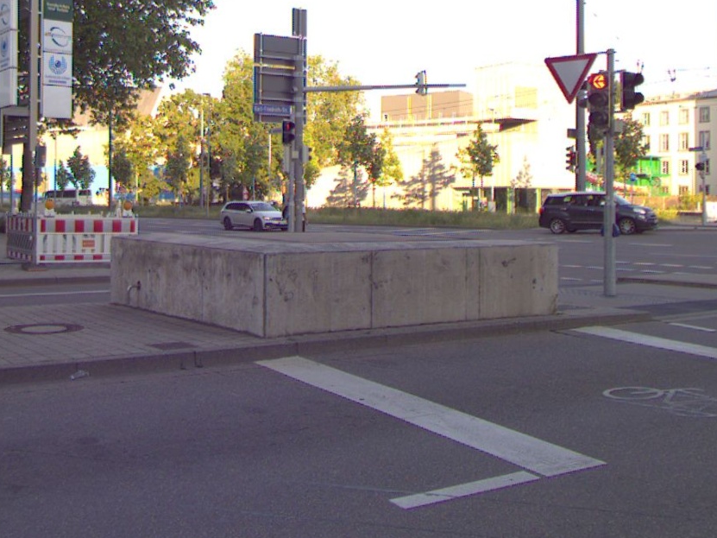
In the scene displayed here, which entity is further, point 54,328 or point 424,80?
point 424,80

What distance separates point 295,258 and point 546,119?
254ft

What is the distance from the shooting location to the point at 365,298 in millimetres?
8327

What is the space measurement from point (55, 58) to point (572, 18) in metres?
22.5

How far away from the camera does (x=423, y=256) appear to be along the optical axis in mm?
8826

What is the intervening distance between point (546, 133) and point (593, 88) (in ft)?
232

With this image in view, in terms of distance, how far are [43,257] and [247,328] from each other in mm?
11440

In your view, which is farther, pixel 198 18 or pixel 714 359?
pixel 198 18

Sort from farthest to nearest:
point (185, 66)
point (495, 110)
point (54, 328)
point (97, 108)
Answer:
point (495, 110) > point (97, 108) > point (185, 66) > point (54, 328)

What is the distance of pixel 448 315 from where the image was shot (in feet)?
29.5

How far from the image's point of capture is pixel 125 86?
4495 centimetres

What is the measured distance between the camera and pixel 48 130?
48.6m

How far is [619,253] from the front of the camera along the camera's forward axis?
21.7m

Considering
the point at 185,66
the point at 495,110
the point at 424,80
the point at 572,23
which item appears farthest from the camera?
the point at 495,110

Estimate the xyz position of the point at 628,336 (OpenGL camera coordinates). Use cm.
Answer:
(258, -60, -887)

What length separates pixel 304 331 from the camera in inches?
310

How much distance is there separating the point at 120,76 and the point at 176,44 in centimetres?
1267

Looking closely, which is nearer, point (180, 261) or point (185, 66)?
point (180, 261)

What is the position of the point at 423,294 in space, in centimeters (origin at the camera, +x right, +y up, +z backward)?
(62, -24, -882)

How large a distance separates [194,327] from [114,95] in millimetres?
42304

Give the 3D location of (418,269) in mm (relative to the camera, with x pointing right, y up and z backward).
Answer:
(570, 2, -8824)

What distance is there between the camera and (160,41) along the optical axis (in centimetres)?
3301

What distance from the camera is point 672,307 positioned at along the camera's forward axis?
11.0m
